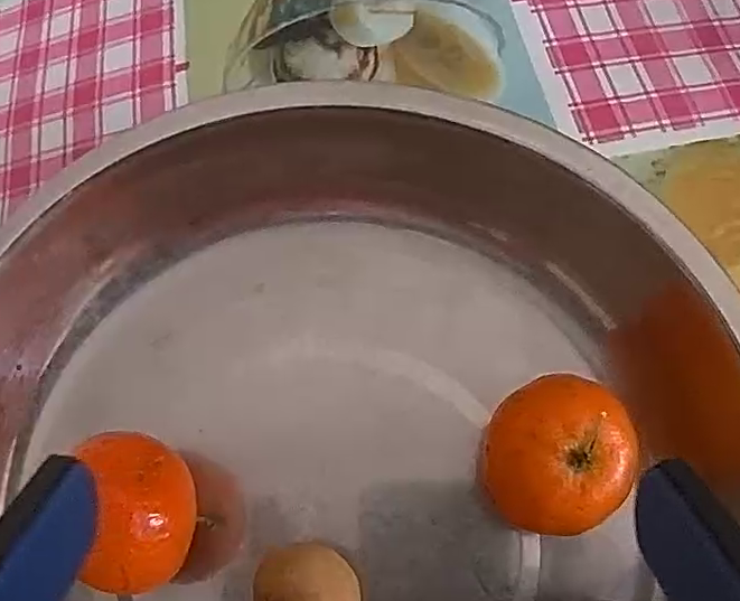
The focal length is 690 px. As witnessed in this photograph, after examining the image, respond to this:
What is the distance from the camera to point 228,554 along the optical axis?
0.553 ft

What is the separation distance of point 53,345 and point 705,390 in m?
0.174

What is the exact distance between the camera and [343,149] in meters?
0.178

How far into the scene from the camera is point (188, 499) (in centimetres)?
14.9

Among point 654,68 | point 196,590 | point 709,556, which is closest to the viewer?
point 709,556

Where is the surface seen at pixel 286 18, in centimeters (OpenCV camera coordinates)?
(-2.9, -9.6, 22.0)

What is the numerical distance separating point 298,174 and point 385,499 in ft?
0.292

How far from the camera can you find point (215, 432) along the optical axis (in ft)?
0.587

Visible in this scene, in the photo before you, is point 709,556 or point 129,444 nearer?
point 709,556

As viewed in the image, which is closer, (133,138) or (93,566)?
(93,566)

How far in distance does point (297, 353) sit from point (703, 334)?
0.104 meters

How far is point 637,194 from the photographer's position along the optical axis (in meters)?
0.154

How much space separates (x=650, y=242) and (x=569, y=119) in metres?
0.063

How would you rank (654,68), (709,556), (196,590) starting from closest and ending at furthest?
1. (709,556)
2. (196,590)
3. (654,68)

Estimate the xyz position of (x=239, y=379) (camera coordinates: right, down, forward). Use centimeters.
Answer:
(-3.5, 2.2, 18.3)

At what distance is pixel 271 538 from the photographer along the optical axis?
169mm

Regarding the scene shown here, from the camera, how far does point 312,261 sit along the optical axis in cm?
18.9

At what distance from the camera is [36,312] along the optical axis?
0.178 meters

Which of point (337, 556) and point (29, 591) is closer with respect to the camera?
point (29, 591)

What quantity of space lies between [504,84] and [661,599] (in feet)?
0.511

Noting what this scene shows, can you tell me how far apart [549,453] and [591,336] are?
1.66 inches

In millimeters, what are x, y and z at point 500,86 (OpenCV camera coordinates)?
(41, -66, 205)

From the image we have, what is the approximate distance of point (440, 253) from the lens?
0.184 meters
